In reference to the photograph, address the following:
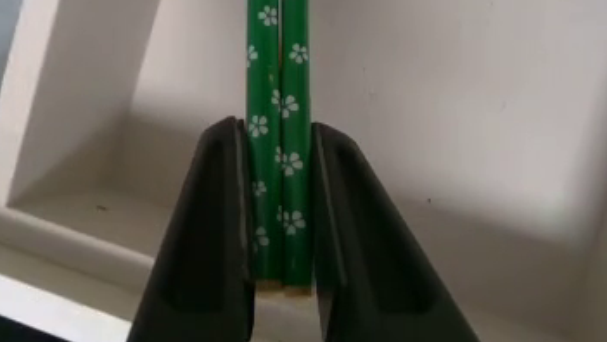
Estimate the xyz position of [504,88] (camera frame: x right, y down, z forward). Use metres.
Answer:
(0.132, -0.055, 0.395)

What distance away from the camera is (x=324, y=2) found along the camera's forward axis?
15.38 inches

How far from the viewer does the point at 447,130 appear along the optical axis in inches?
15.70

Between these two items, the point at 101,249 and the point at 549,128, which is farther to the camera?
the point at 549,128

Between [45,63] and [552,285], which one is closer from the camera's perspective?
[45,63]

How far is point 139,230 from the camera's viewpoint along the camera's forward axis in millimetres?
311

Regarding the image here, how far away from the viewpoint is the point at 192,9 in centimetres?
38.7

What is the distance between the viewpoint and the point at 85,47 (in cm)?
30.1

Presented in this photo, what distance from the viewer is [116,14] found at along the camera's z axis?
326 mm

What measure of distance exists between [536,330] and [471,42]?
194mm

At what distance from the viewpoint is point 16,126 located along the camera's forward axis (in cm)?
26.6

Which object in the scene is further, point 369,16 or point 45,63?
point 369,16

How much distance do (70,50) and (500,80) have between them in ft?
0.91

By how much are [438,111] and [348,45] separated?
0.248 feet

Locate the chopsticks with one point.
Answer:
(281,19)

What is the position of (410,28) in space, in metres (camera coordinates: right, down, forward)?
(0.071, -0.097, 0.392)

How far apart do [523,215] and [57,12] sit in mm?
319

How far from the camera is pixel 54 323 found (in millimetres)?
228
